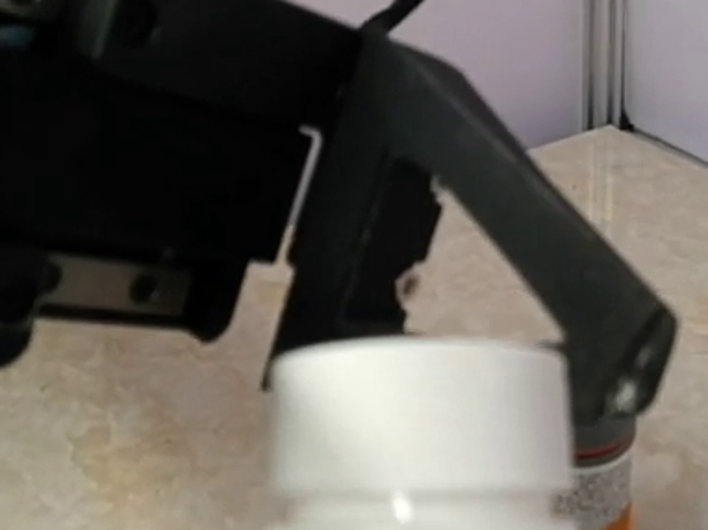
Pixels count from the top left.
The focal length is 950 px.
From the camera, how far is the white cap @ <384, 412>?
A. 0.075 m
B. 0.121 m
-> A. 0.075 m
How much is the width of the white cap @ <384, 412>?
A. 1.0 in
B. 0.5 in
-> B. 0.5 in
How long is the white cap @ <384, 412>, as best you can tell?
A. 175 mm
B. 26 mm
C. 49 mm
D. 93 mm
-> B. 26 mm
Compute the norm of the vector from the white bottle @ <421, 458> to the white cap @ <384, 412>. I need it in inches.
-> 0.2 in
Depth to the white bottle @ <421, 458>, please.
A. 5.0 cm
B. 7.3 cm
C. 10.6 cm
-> B. 7.3 cm
